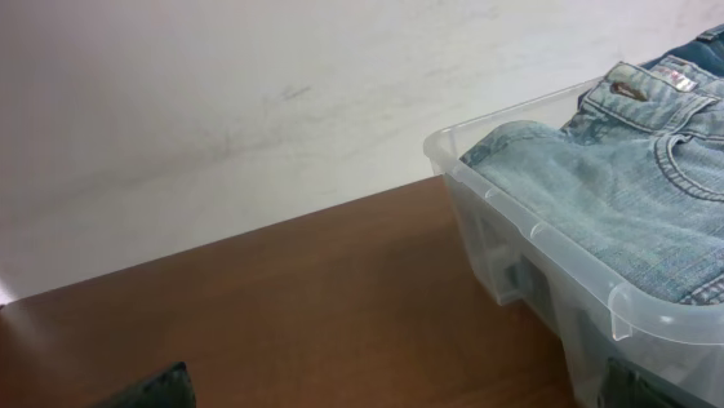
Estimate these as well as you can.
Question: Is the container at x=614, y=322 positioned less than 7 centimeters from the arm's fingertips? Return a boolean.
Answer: False

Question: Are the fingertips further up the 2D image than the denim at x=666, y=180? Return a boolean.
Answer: False.

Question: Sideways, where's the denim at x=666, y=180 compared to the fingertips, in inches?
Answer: For the denim at x=666, y=180: 6 inches right.

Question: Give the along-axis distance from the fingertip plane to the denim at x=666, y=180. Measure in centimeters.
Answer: About 16 centimeters, forward only.

